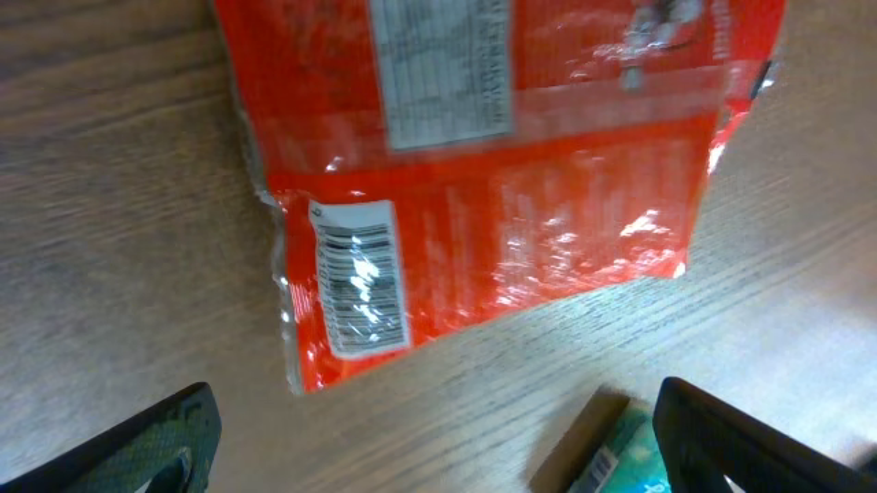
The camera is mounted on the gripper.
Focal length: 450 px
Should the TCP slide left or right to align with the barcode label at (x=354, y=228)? left
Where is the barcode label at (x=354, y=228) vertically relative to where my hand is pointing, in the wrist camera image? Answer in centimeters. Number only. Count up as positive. 3.2
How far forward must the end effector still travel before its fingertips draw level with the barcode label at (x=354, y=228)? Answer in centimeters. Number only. 2.2
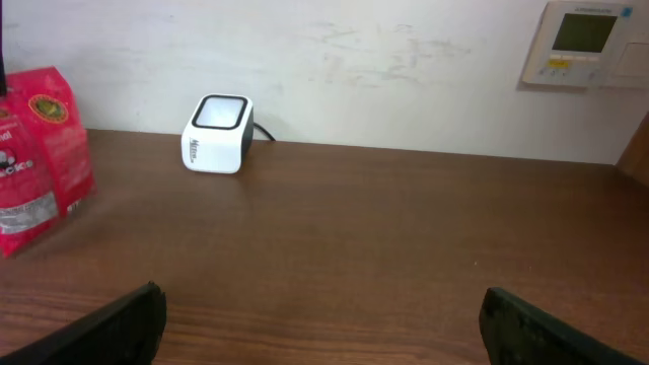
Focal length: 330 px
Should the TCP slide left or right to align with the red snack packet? left
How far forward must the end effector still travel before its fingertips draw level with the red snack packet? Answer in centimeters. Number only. 21.5
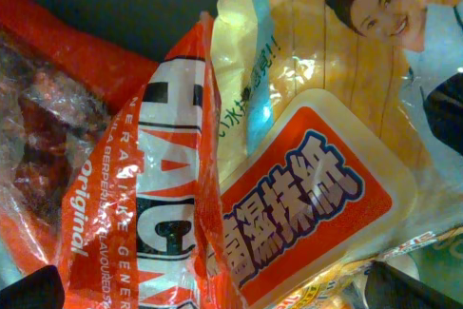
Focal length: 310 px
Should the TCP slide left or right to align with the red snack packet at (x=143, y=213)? left
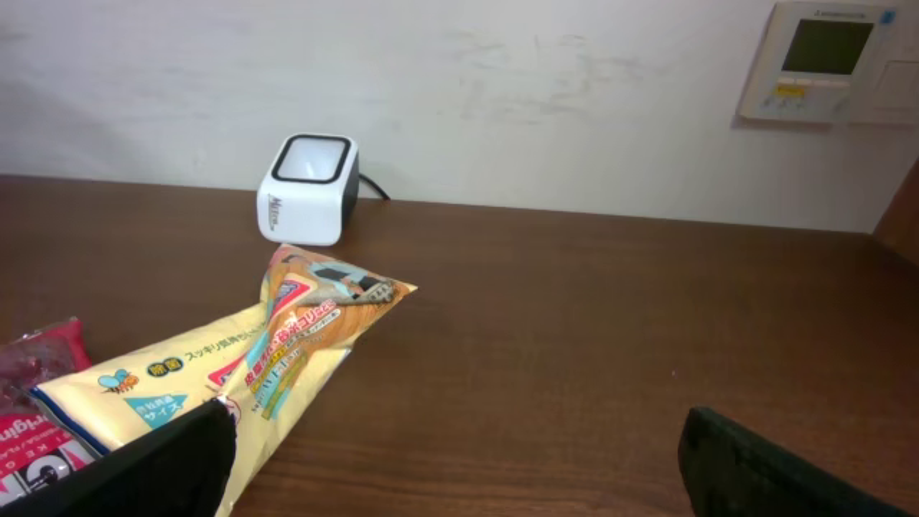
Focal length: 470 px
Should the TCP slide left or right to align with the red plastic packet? left
